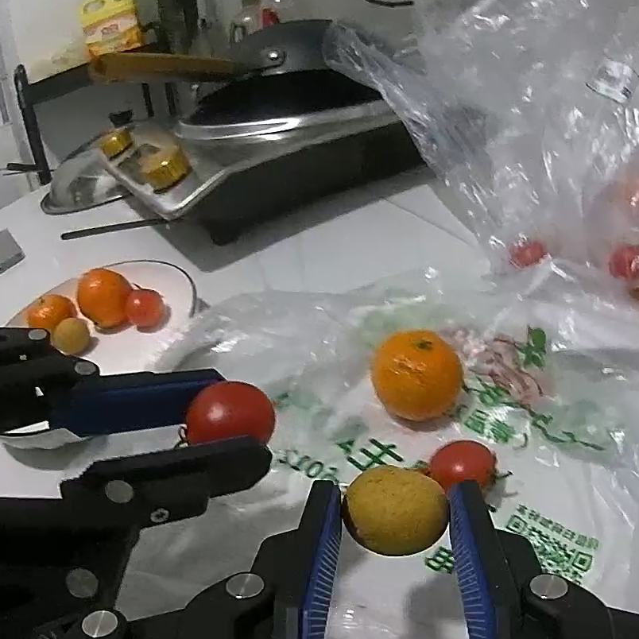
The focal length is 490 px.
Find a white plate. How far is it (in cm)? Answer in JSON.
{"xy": [124, 349], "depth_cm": 29.5}
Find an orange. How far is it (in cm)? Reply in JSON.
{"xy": [416, 370], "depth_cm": 22.6}
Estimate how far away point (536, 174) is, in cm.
30.6
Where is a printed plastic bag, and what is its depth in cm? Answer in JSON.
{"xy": [535, 94], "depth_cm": 29.0}
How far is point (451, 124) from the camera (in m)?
0.39
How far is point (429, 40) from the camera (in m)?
0.29
